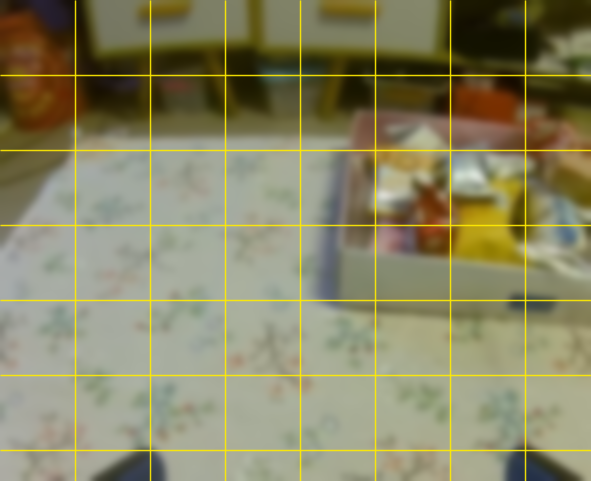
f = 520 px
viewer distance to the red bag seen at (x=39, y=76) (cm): 121.4
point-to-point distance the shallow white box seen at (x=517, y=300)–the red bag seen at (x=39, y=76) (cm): 130.6
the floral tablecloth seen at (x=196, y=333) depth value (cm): 33.0
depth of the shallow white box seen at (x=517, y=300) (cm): 30.7
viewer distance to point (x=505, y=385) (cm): 28.2
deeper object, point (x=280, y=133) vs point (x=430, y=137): point (x=280, y=133)
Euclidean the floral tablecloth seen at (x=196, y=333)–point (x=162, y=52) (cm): 98.6
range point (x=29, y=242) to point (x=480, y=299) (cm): 36.2
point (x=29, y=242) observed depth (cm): 41.4
